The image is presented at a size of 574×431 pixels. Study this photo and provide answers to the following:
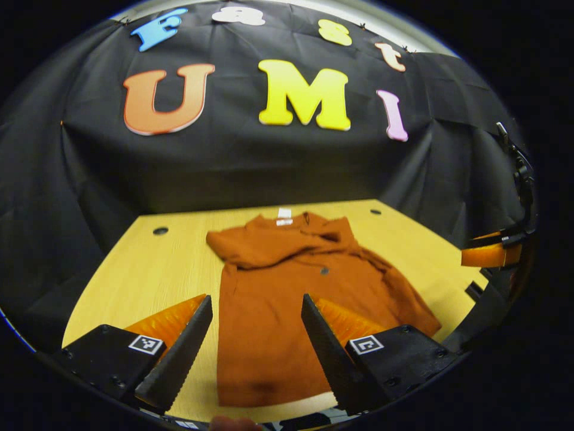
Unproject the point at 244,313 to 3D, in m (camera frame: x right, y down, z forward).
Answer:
(-0.061, 0.174, 0.256)

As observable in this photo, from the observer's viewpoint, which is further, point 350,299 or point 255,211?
point 255,211

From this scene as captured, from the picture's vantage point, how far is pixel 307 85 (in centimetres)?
51.6

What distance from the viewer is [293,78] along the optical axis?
0.490 meters

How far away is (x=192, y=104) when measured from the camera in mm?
444

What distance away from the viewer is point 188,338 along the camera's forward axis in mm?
73

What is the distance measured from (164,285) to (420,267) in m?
0.576

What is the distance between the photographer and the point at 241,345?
0.200 meters

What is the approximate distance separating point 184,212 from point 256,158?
0.344m

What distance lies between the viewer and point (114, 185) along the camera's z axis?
466 millimetres

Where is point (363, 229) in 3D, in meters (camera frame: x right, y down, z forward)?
(0.238, 0.047, 0.561)

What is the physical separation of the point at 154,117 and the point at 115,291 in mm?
561

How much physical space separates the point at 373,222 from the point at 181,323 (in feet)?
2.116

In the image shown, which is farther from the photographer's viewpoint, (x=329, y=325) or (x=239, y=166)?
(x=239, y=166)

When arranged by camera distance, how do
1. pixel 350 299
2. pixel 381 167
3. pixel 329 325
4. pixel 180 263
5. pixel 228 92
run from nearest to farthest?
pixel 329 325
pixel 350 299
pixel 180 263
pixel 228 92
pixel 381 167

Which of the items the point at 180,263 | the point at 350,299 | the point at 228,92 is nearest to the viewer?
the point at 350,299

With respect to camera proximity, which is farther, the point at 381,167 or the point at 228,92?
the point at 381,167

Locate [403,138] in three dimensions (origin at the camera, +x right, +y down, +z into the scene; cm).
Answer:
(56.9, -41.1, 72.0)

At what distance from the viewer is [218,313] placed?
250 mm

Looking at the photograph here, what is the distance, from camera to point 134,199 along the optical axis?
52.9 centimetres

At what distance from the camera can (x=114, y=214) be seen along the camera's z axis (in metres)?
0.515

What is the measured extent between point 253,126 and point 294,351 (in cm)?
63.7

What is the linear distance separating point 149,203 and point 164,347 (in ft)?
2.237
